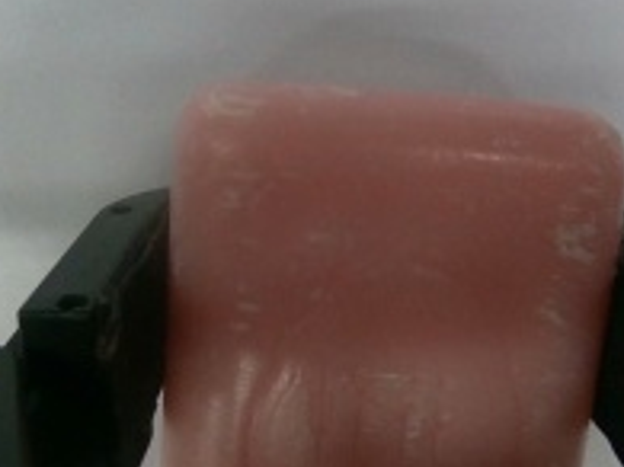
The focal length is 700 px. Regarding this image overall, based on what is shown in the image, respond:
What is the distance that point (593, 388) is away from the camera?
7.4cm

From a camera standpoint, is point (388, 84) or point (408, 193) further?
point (388, 84)

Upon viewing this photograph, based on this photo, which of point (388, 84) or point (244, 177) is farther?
point (388, 84)

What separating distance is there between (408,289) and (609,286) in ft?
0.07

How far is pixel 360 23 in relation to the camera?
100 mm

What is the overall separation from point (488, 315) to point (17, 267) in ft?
0.24

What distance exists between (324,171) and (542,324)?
0.03 m

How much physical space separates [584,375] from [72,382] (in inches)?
1.99

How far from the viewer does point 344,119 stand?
64 mm

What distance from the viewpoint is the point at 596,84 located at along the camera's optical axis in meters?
0.10

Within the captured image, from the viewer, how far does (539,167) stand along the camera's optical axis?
6.5 cm

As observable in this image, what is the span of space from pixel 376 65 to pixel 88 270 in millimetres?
53

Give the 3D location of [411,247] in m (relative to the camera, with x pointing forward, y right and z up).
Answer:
(0.066, 0.009, -0.001)

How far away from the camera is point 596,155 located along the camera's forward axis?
0.07 meters

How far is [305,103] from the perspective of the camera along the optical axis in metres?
0.06

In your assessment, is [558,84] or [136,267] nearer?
[136,267]

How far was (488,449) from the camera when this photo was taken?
2.80 inches

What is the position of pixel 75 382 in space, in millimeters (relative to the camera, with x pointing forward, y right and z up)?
(65, -22, -14)

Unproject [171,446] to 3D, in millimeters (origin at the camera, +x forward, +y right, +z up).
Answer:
(73, -15, -22)

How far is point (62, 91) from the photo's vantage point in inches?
3.92
